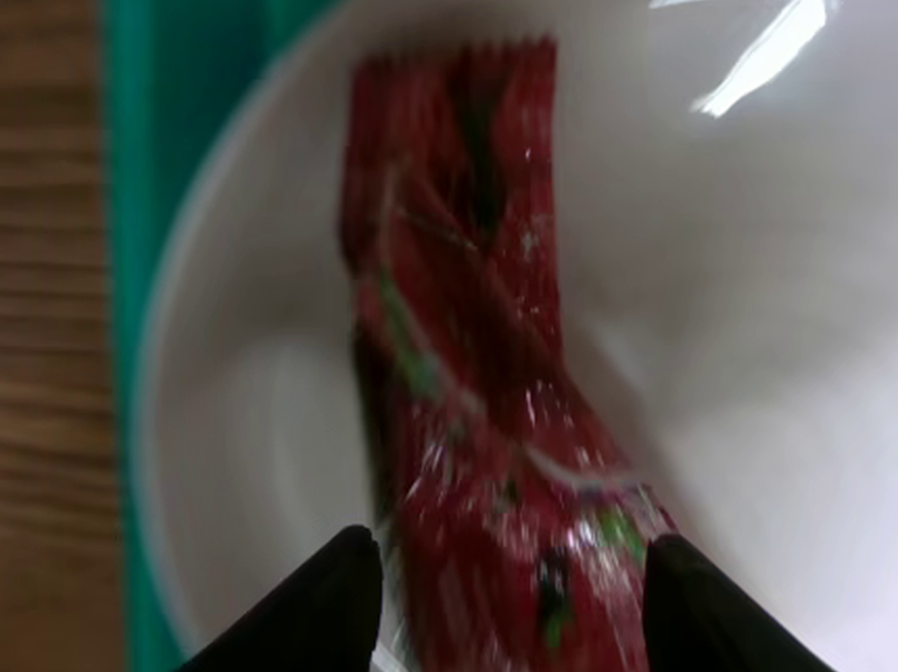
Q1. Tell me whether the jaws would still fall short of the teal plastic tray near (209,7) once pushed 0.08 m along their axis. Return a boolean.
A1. False

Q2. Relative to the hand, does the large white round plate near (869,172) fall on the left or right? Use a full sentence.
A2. With the gripper as reference, the large white round plate near (869,172) sits to the right.

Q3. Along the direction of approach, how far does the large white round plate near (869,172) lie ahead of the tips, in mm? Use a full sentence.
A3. Moving straight along its axis, the tool tip reaches the level of the large white round plate near (869,172) after 33 mm.

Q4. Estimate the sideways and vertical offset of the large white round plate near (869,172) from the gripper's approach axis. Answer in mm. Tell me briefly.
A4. It's 55 mm right and 48 mm up.

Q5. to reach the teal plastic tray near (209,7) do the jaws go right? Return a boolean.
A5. False

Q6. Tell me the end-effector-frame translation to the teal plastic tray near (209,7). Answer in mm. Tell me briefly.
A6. Shift 44 mm left, 70 mm up and 38 mm forward.

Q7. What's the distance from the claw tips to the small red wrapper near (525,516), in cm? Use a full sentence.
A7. The straight-line distance between the gripper tips and the small red wrapper near (525,516) is 1 cm.

